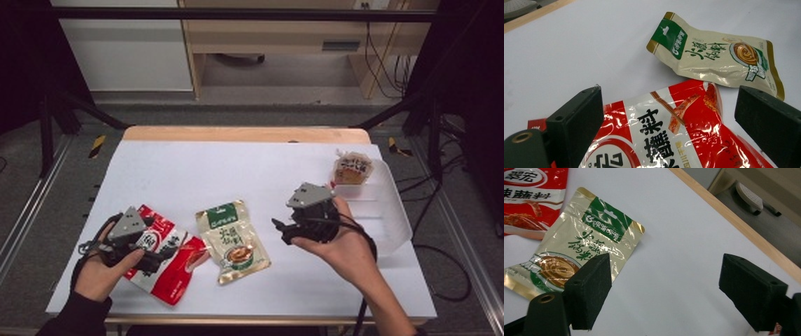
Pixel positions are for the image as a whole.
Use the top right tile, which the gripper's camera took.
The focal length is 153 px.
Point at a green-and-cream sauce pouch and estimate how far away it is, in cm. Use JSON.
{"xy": [714, 55], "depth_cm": 21.2}
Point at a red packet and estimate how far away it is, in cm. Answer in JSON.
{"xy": [669, 133], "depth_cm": 15.8}
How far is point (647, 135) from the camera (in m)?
0.163
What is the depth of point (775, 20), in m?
0.274
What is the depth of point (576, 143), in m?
0.067
